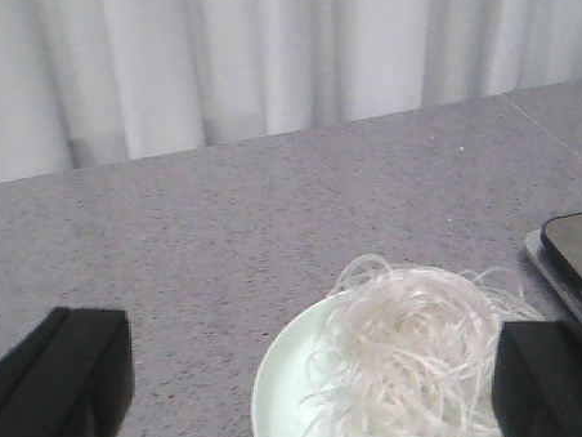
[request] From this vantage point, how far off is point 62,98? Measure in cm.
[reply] It's about 63.8 centimetres away.
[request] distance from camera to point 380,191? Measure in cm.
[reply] Approximately 57.5 centimetres.
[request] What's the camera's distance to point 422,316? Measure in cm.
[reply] The camera is 34.0 centimetres from point 422,316.
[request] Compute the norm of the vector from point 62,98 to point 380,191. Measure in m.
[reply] I get 0.327 metres.
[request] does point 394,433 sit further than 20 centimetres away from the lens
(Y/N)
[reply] Y
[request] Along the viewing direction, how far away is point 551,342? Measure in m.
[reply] Somewhere near 0.097 metres.
